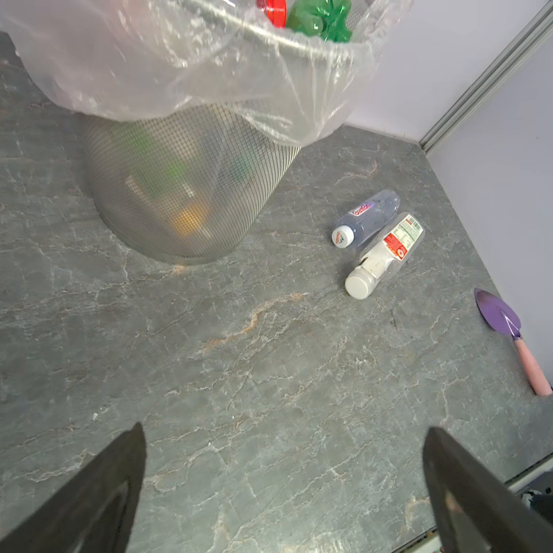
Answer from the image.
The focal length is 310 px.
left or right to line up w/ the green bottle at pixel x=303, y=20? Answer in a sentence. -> With respect to the fingers, the green bottle at pixel x=303, y=20 is located on the right.
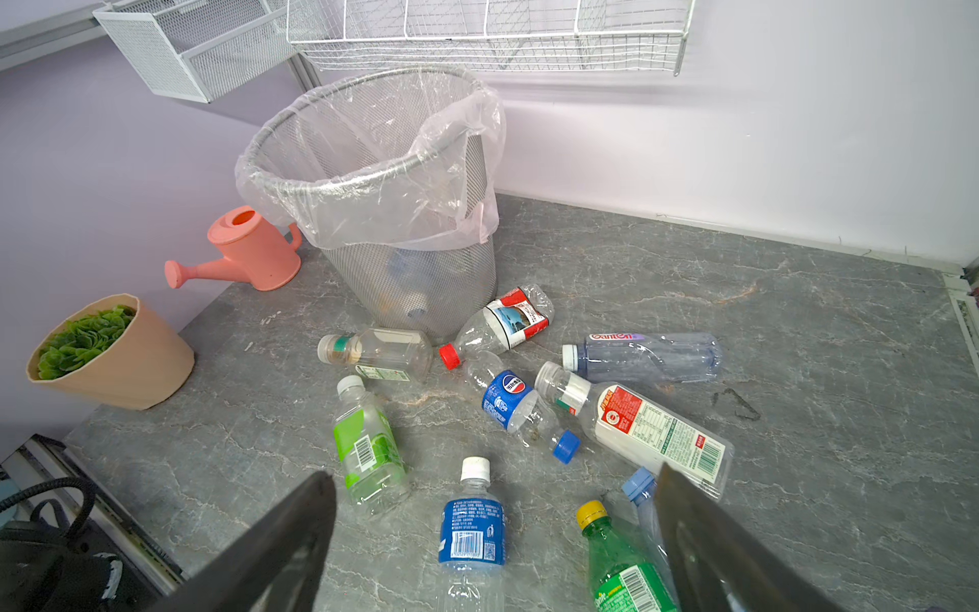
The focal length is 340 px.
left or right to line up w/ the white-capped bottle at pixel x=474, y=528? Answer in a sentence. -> With respect to the fingers, the white-capped bottle at pixel x=474, y=528 is located on the left.
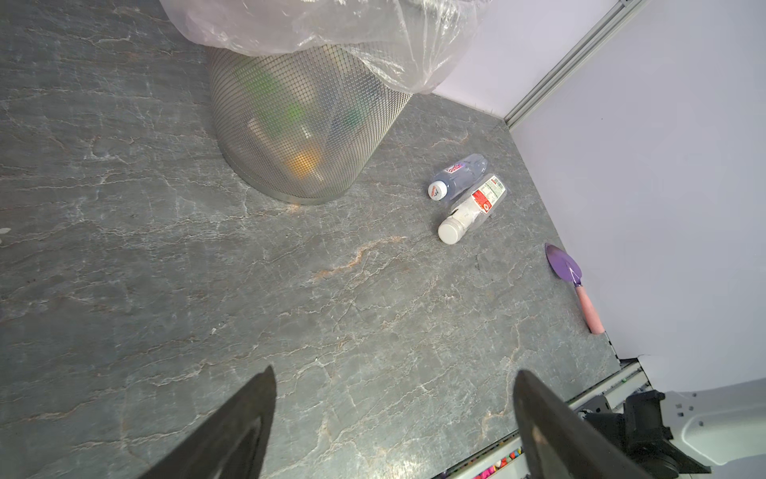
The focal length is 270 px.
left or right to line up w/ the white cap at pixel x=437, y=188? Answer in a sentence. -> With respect to the fingers, the white cap at pixel x=437, y=188 is located on the right.
